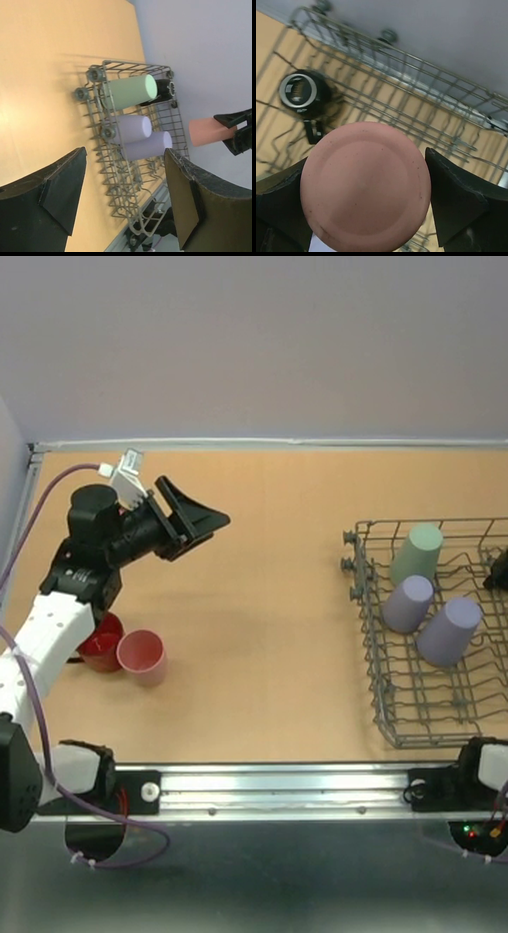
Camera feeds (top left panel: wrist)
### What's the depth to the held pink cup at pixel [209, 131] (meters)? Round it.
0.56 m

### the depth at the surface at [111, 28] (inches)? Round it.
25 in

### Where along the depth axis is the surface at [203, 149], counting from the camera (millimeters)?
808 mm

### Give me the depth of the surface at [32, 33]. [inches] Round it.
16 in

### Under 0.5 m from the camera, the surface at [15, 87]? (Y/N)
Y

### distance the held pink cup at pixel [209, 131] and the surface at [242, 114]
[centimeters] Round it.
9 cm

